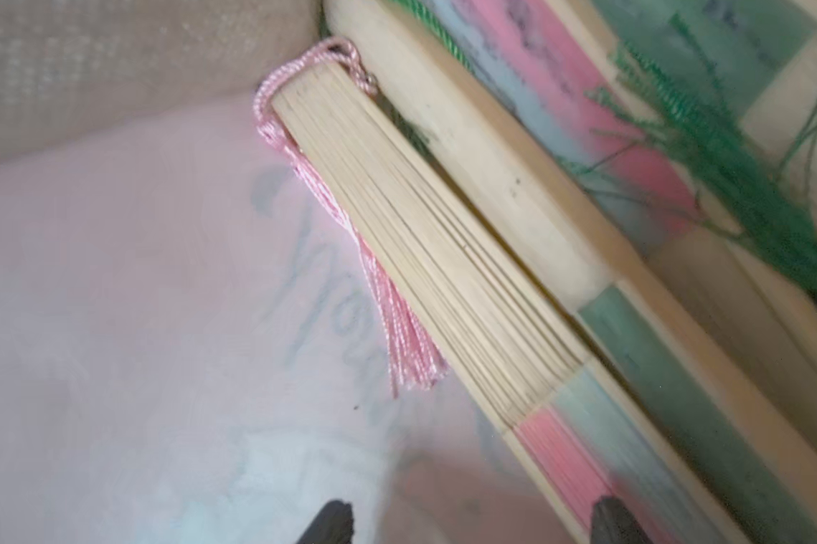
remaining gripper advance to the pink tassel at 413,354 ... 4cm
